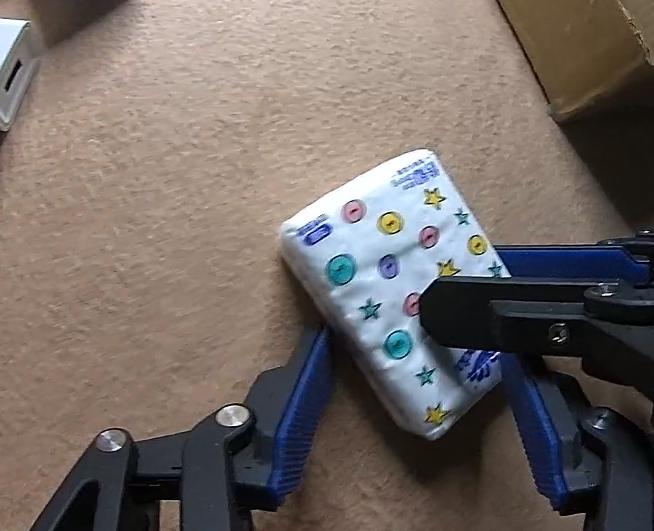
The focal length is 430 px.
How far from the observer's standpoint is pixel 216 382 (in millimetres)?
127

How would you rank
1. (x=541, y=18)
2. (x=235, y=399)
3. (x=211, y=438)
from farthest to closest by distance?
1. (x=541, y=18)
2. (x=235, y=399)
3. (x=211, y=438)

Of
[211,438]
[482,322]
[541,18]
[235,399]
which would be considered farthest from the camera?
[541,18]

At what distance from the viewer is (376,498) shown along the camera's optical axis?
0.432ft

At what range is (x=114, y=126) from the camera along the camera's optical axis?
13.1 centimetres

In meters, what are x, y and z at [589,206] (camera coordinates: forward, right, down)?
(0.182, 0.128, -0.027)

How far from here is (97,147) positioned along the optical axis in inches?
5.04

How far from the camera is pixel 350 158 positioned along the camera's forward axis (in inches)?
5.98

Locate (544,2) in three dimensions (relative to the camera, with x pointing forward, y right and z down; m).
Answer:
(0.161, 0.101, -0.128)

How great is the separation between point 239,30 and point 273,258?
91mm

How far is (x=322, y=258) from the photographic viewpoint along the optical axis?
112 millimetres

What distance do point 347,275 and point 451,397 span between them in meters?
0.047

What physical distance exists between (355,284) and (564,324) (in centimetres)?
5.4

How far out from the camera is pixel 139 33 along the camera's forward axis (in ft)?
0.451

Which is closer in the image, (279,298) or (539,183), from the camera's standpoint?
(279,298)

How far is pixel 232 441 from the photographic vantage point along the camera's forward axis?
7.9cm

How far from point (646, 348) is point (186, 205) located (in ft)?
0.426

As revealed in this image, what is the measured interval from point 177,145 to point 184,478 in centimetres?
10.5

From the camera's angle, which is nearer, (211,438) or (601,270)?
(211,438)

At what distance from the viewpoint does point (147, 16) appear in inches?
5.49

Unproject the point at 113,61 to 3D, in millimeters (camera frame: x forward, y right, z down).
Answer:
(133, -83, -71)

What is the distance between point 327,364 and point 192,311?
0.146 feet

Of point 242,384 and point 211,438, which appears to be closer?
point 211,438
